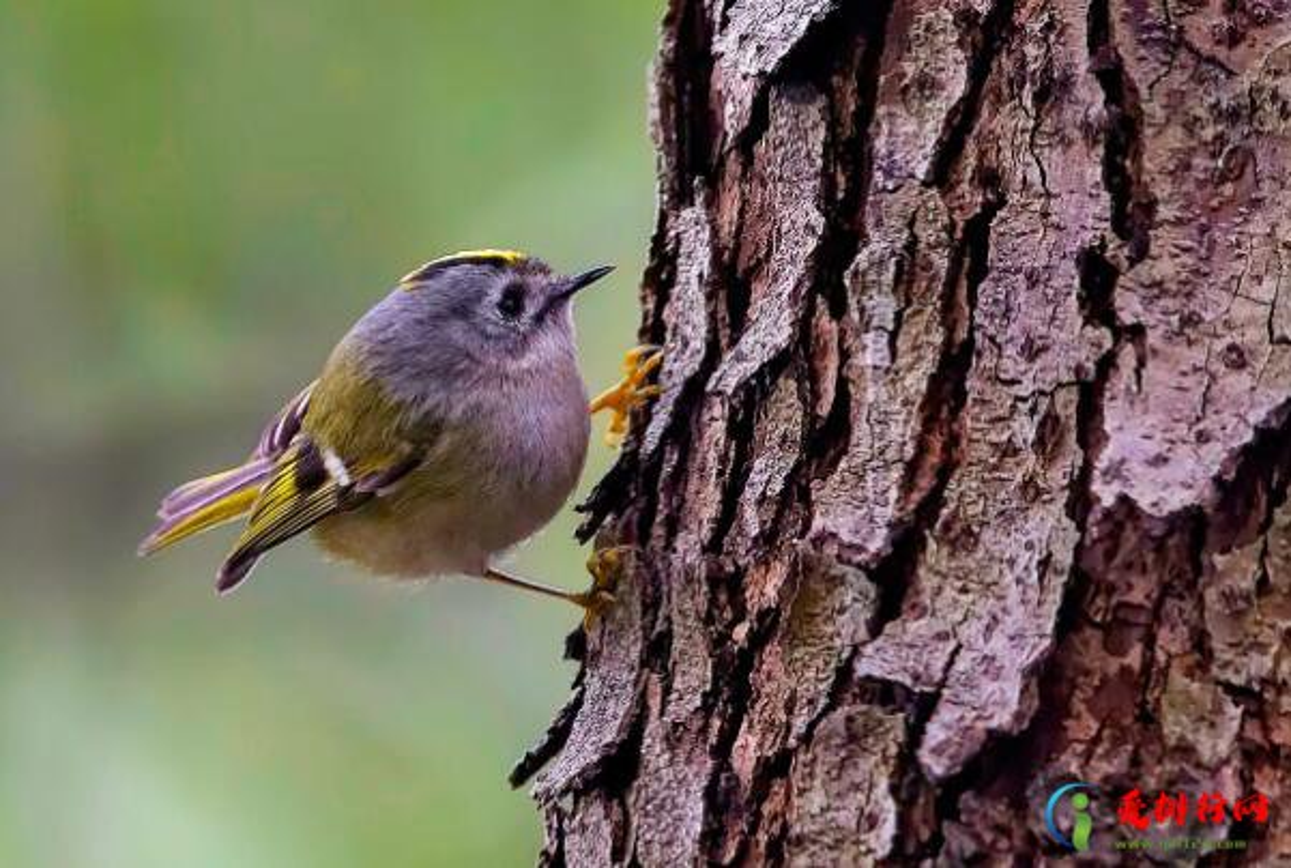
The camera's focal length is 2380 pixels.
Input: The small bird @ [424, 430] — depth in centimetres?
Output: 36.9
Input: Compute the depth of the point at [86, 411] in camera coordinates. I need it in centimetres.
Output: 42.0
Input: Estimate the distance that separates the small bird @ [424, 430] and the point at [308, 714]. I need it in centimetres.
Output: 5.6
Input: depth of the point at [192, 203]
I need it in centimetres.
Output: 39.8
